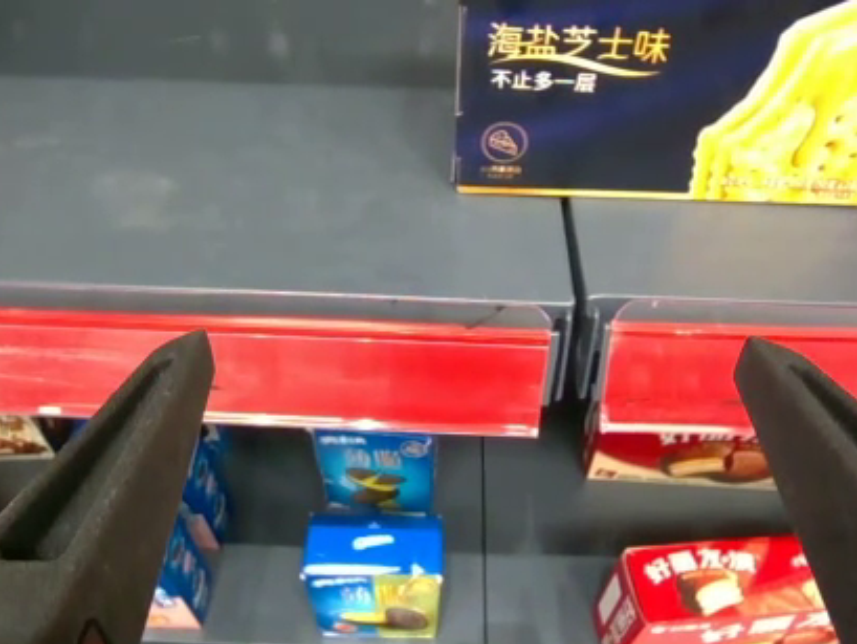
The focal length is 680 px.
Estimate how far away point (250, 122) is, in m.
0.30
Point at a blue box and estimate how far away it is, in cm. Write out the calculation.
Position in the image: (371, 554)
Edges: (302, 574), (440, 577)
Span in the image = sqrt((440 - 302)**2 + (577 - 574)**2) = 138 px
True span ~ 9.6 cm
Distance from the camera = focal length * true span / span in the image = 680 * 9.6 / 138 = 47.3 cm
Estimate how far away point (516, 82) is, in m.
0.24
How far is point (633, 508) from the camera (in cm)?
62.4
